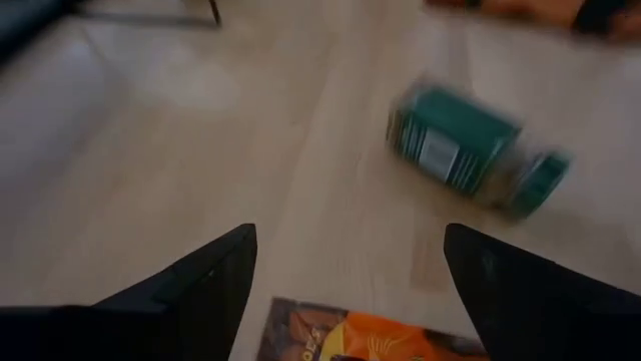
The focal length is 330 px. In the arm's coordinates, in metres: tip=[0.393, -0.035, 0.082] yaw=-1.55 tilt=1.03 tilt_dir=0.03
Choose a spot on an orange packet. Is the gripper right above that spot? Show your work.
Orange packet: pixel (371, 336)
Where the gripper would land: (344, 313)
Error right in the picture ≈ 0.013 m
Error up in the picture ≈ -0.011 m
Picture right, in the arm's axes = (cos(yaw), sin(yaw)) = (cos(-1.55), sin(-1.55)) = (0.021, -1.000)
Picture up, in the arm's axes = (-sin(yaw), cos(yaw)) = (1.000, 0.021)
Move = error right × picture right + error up × picture up = 0.013 × (0.021, -1.000) + (-0.011) × (1.000, 0.021) = (-0.011, -0.013) m
Goal = tip + move = (0.393, -0.035) + (-0.011, -0.013) = (0.382, -0.048) m
Distance to move = √((-0.011)² + (-0.013)²) = 0.017 m
Lined up (within 0.02 m)? 0.017 < 0.02, so yes
